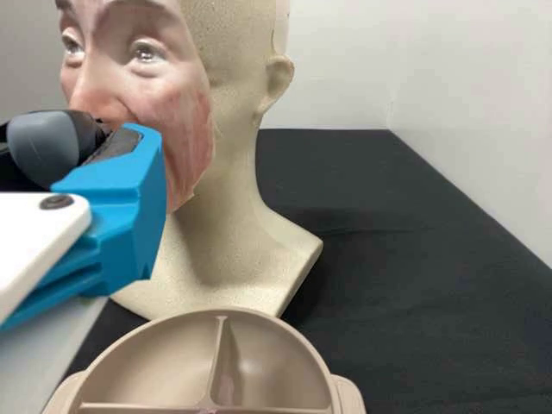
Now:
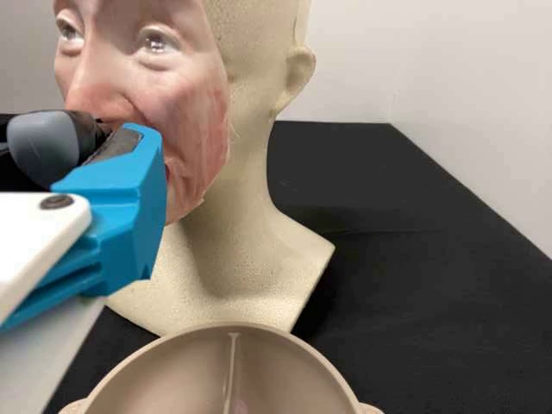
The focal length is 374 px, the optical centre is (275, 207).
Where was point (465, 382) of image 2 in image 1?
[440, 365]
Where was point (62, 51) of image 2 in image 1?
[67, 63]
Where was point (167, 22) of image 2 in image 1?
[155, 36]
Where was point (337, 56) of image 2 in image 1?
[336, 66]
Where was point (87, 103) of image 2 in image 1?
[87, 106]
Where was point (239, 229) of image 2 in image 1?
[228, 223]
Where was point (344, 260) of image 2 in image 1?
[335, 256]
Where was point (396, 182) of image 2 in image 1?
[390, 185]
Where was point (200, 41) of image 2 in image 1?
[184, 52]
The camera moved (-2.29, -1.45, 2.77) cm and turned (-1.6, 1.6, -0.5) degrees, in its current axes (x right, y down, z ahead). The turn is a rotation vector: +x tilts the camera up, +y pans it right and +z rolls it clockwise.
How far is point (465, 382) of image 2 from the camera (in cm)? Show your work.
Same point in image 1: (440, 365)
Lens distortion: small
Without the rotation = (440, 365) rotated by (1.6, -1.6, 0.5) degrees = (425, 352)
Parallax in x = 425 - 465 = -40 px
Pixels from centre = 425 - 275 = 150 px
Depth = (focal length × move right - pixels from centre × move ahead) / parallax = (374 × (-2.29) - 150 × 2.77) / (-40) = (-856.46 - 415.5) / (-40) = -1271.96 / (-40) = 31.8 cm
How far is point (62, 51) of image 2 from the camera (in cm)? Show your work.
Same point in image 1: (67, 63)
Lens distortion: small
Without the rotation = (67, 63) rotated by (1.6, -1.6, 0.5) degrees = (52, 46)
Parallax in x = 52 - 62 = -10 px
Pixels from centre = 52 - 275 = -223 px
Depth = (focal length × move right - pixels from centre × move ahead) / parallax = (374 × (-2.29) - (-223) × 2.77) / (-10) = (-856.46 - (-617.71)) / (-10) = -238.75 / (-10) = 23.9 cm
